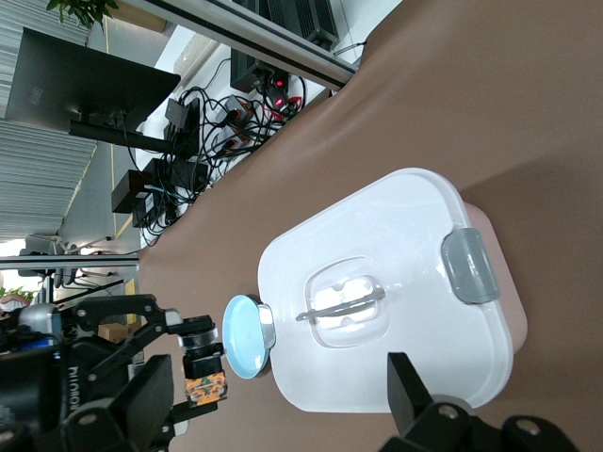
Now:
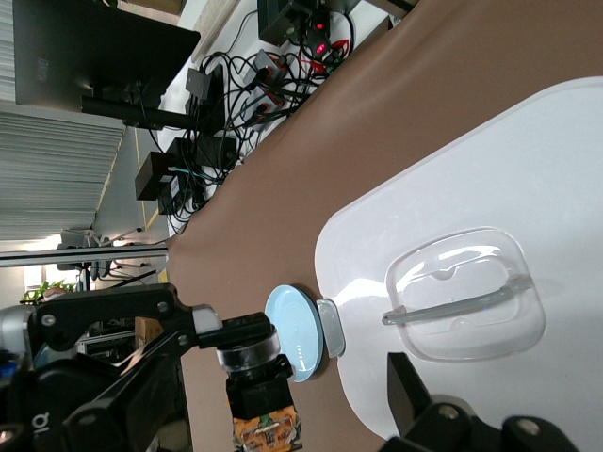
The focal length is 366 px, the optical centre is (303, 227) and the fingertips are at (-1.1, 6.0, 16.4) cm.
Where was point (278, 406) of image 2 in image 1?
[213, 372]
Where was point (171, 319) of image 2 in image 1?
[152, 316]
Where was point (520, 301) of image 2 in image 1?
[378, 306]
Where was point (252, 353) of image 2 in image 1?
[199, 339]
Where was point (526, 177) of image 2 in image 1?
[384, 225]
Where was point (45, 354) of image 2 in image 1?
[74, 333]
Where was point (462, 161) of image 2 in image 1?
[351, 210]
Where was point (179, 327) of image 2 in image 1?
[157, 321]
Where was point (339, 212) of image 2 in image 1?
[277, 238]
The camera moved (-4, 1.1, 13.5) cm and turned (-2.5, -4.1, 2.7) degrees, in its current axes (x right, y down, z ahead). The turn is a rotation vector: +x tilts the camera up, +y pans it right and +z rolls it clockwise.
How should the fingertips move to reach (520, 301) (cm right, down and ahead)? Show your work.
In image 1: (378, 306)
Lens distortion: small
Without the rotation = (378, 306) rotated by (2.5, 4.1, -2.7) degrees = (408, 286)
Shift in x = 408 - 520 = -112 px
Pixels from centre = 408 - 303 = 105 px
Depth = (focal length · move right - pixels from centre · move ahead) / shift = (366 · (-4) - 105 · 13.5) / (-112) = (-1464 - 1417.5) / (-112) = -2881.5 / (-112) = 25.7 cm
Right of the camera ≈ 15.4 cm
Down from the camera ≈ 5.3 cm
Offset = (right, down, depth) - fingertips = (15.4, 5.3, 25.7) - (-1.1, 6.0, 16.4) = (16.5, -0.7, 9.3) cm
Between the fingers? no
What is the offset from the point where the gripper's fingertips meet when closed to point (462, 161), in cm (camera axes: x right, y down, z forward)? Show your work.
In image 1: (351, 210)
Lens distortion: small
Without the rotation = (351, 210) rotated by (2.5, 4.1, -2.7) degrees = (377, 191)
Shift in x = 377 - 462 = -85 px
Pixels from centre = 377 - 303 = 74 px
Depth = (focal length · move right - pixels from centre · move ahead) / shift = (366 · (-4) - 74 · 13.5) / (-85) = (-1464 - 999) / (-85) = -2463 / (-85) = 29.0 cm
Right of the camera = (x - centre x) · depth / focal length = (462 - 303) · 29.0 / 366 = 12.6 cm
Down from the camera = (y - centre y) · depth / focal length = (161 - 227) · 29.0 / 366 = -5.2 cm
Offset = (right, down, depth) - fingertips = (12.6, -5.2, 29.0) - (-1.1, 6.0, 16.4) = (13.7, -11.2, 12.6) cm
Between the fingers? no
